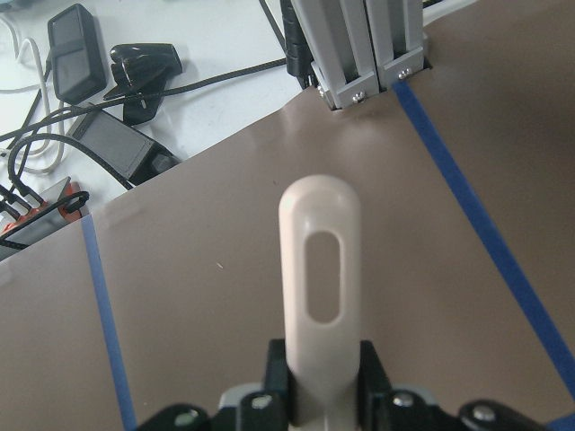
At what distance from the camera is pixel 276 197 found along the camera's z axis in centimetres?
27.7

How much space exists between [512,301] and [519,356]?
0.090 ft

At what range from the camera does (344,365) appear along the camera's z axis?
0.440 feet

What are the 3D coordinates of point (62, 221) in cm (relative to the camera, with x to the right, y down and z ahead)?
(-21.2, 0.4, 39.0)

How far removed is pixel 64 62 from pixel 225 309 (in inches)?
14.56

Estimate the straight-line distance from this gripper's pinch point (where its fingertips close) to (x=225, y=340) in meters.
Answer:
0.114

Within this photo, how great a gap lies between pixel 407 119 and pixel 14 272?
0.317 metres

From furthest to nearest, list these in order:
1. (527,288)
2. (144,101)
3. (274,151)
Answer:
(144,101)
(274,151)
(527,288)

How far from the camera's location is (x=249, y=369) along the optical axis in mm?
251

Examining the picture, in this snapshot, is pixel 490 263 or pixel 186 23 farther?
pixel 186 23

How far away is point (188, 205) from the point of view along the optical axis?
29.6cm

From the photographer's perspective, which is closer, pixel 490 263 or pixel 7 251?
pixel 490 263

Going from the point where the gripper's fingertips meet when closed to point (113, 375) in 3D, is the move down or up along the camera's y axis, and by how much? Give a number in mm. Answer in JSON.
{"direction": "down", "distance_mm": 48}

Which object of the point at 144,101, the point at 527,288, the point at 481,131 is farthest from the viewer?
the point at 144,101

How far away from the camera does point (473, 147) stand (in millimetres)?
246

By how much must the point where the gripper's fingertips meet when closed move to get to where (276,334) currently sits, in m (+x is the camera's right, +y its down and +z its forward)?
(-0.020, 0.013, 0.092)

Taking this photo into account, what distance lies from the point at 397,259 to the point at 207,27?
0.330 metres

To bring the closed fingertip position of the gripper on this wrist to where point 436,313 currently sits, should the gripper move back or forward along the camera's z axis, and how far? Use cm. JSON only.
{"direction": "forward", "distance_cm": 6.7}

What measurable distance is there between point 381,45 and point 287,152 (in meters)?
0.089

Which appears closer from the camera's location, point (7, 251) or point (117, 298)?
point (117, 298)

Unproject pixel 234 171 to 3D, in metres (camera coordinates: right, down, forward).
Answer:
(-0.038, -0.031, 0.291)

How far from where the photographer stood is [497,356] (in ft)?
0.700

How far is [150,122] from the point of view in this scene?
16.65 inches

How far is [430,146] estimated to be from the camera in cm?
25.3

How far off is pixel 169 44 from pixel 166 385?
32.4 centimetres

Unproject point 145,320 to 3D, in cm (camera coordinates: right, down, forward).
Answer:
(-9.7, 7.0, 28.2)

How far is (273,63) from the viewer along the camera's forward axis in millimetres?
394
